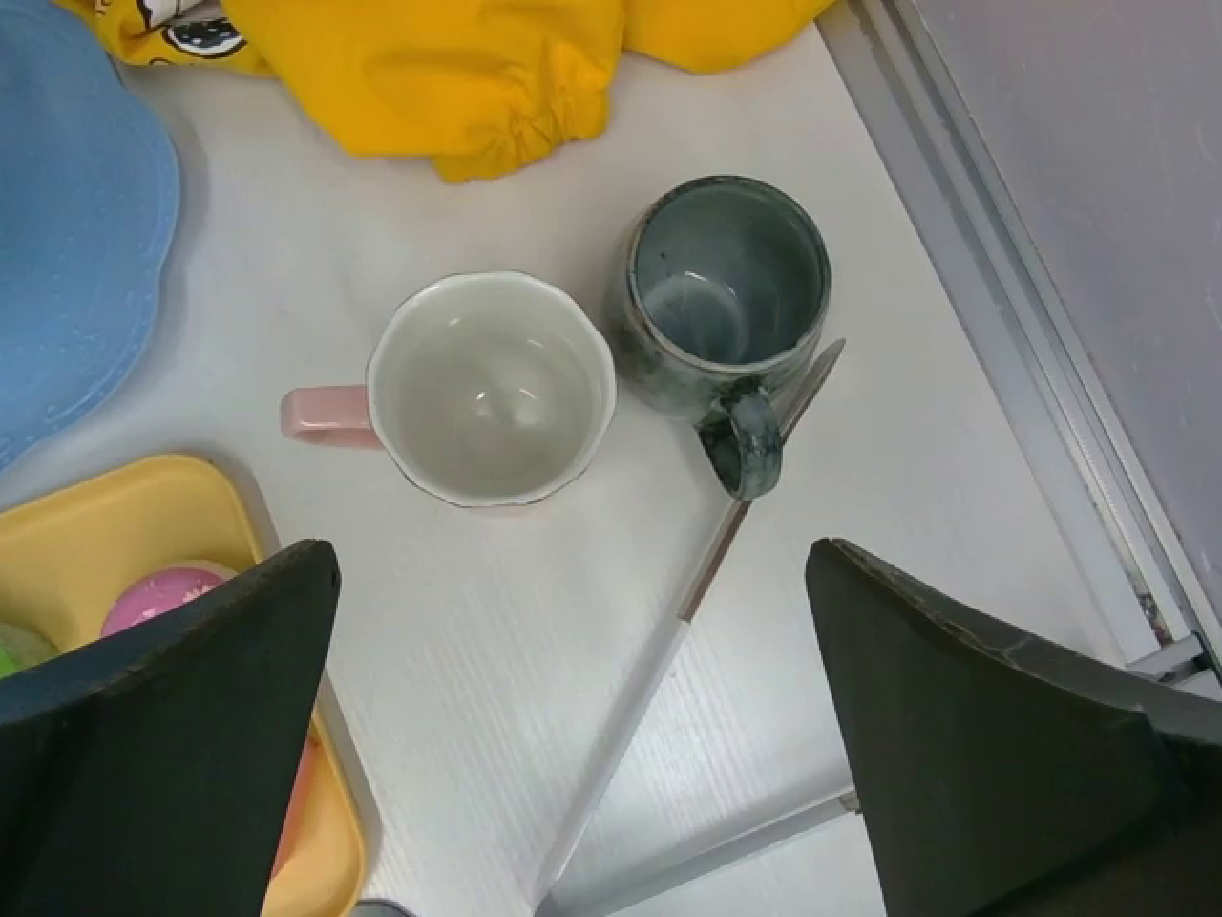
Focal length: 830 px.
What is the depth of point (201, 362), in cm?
38.6
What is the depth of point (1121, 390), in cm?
43.1
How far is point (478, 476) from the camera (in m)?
0.282
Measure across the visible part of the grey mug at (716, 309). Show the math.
Real size: about 10.5 cm
Opposite edges: (685, 419), (753, 180)
Size in the image = sqrt((753 - 685)^2 + (419 - 180)^2) = 248 px
